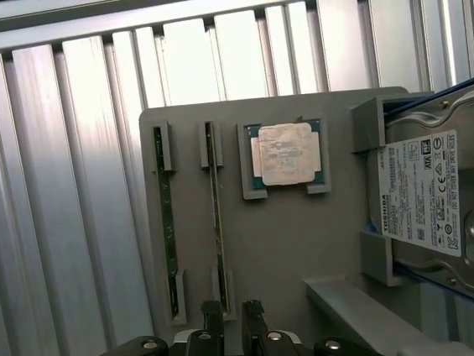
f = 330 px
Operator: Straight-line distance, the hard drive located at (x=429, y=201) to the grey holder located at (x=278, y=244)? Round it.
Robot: 4 inches
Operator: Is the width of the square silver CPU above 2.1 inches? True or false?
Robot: false
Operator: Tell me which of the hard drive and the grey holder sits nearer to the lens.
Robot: the hard drive
